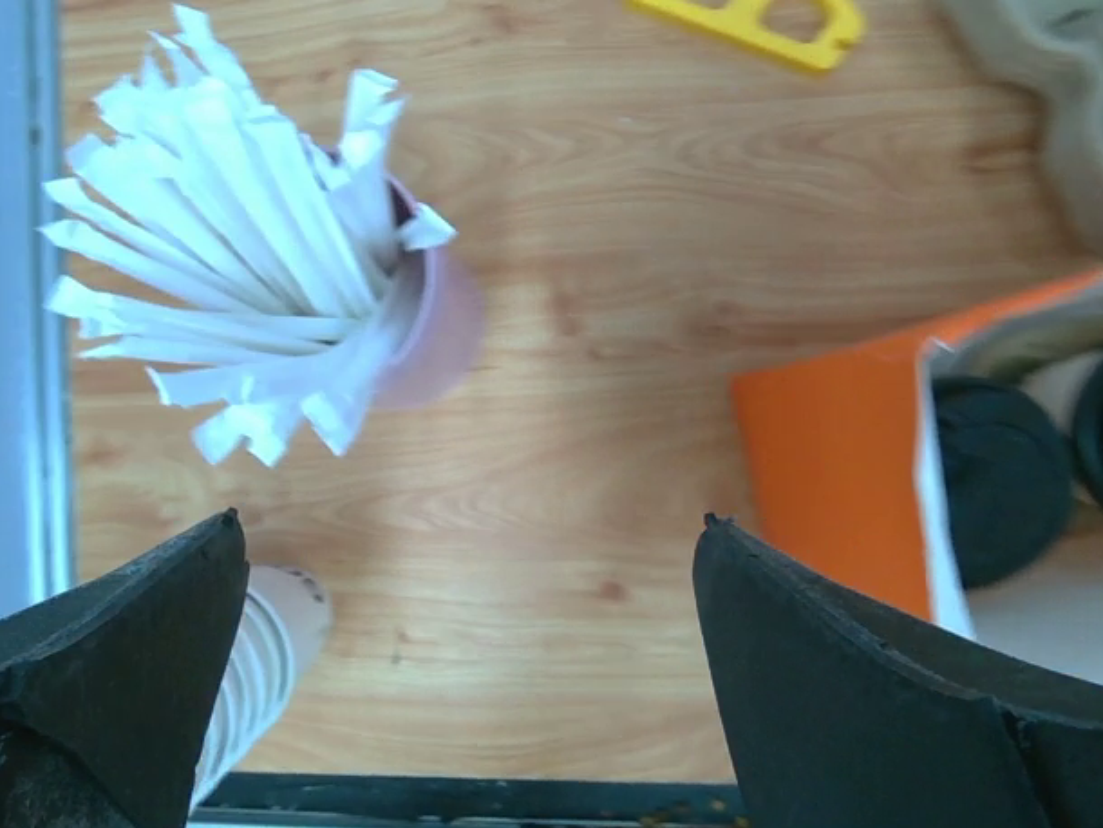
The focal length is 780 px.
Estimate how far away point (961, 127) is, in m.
0.440
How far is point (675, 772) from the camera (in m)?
0.463
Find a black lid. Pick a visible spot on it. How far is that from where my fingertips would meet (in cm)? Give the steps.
Where the fingertips would meet: at (469, 533), depth ~ 14.9 cm
Black lid: at (997, 434), depth ~ 31.2 cm
Forward = object depth - fingertip depth = 31.2 - 14.9 = 16.3 cm
Right of the fingertips ~ 21.1 cm
Down from the fingertips ~ -2.0 cm
Total distance = sqrt(forward**2 + right**2 + down**2) = sqrt(16.3**2 + 21.1**2 + (-2.0)**2) = 26.7 cm
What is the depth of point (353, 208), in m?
0.305
